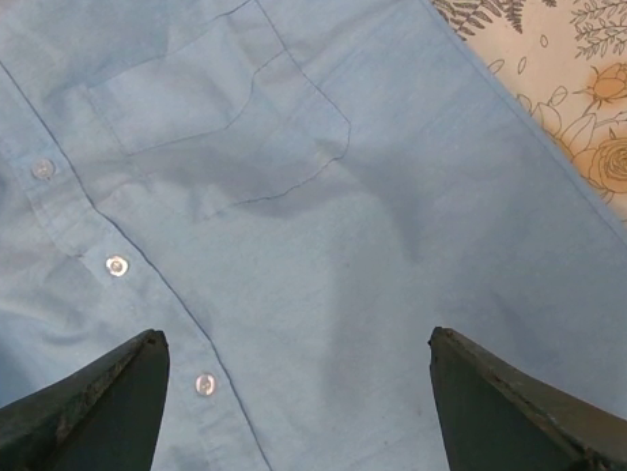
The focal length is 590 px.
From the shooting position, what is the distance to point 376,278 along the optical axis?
286 mm

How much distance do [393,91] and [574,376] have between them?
16.0 cm

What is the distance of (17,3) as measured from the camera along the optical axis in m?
0.33

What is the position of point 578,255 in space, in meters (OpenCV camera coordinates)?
(0.119, 0.009, 0.265)

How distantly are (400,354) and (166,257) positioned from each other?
134 mm

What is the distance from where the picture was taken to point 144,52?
1.154ft

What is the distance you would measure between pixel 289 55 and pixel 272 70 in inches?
0.48

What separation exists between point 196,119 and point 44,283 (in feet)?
0.41

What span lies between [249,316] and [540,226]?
0.15 meters

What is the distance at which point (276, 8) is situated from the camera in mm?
347

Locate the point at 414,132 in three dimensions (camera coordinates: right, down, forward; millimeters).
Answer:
(50, -51, 297)

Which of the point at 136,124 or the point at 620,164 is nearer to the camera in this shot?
the point at 620,164

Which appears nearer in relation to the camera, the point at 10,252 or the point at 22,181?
the point at 10,252

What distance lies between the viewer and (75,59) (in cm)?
33.5

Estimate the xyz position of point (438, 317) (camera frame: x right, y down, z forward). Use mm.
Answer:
(58, 39, 274)

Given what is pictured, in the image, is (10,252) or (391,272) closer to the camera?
(391,272)

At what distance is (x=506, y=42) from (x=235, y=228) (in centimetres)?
16.4

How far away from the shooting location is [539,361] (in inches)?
10.20

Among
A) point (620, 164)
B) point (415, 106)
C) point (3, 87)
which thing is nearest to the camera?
point (620, 164)

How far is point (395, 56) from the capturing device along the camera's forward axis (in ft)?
1.00

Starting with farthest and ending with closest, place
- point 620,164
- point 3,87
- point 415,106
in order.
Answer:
point 3,87 → point 415,106 → point 620,164

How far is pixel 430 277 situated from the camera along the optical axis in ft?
0.91

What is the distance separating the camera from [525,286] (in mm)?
268
